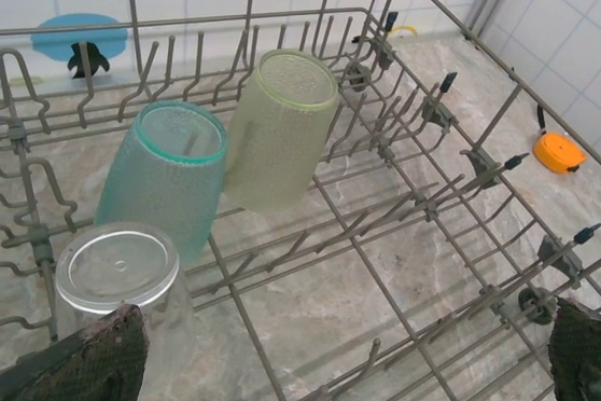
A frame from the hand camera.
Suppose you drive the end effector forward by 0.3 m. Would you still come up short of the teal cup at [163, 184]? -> nope
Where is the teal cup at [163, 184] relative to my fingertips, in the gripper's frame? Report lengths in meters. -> 0.105 left, 0.040 down, 0.142 forward
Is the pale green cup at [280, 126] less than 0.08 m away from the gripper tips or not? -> nope
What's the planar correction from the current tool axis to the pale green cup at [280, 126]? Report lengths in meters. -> 0.044 left, 0.024 down
